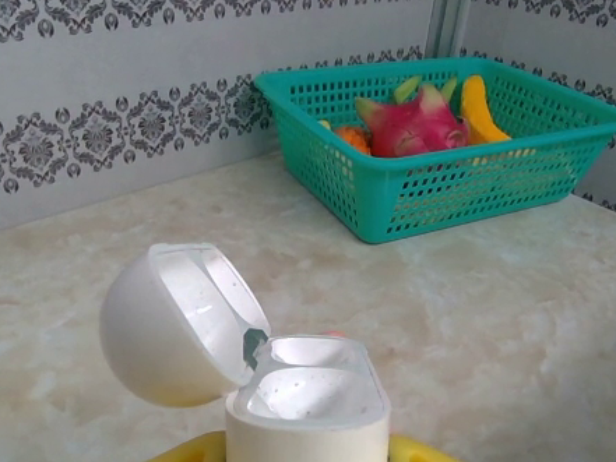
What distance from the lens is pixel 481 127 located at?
0.644m

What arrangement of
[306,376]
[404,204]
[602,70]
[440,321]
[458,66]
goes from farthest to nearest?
[458,66] → [602,70] → [404,204] → [440,321] → [306,376]

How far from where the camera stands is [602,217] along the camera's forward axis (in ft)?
2.023

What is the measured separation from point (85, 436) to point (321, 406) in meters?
0.312

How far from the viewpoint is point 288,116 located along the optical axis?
575 mm

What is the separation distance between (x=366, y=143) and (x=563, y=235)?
0.232 m

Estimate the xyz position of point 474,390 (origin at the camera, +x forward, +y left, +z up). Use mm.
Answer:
(383, -118, -113)

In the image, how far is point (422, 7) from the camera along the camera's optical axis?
2.578 feet

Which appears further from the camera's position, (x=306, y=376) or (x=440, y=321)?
(x=440, y=321)

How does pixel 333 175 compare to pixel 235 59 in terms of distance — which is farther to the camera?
pixel 235 59

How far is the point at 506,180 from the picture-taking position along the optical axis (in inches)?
21.82

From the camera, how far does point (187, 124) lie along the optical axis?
2.016 feet

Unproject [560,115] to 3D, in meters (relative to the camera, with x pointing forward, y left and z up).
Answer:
(0.658, -0.298, 0.136)

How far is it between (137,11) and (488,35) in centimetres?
48.6

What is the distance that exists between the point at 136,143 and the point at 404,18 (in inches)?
16.35

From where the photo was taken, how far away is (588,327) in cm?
44.9

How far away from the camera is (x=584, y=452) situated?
0.341 m

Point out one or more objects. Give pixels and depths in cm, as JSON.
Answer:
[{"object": "open white charging case", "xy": [309, 459], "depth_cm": 6.0}]
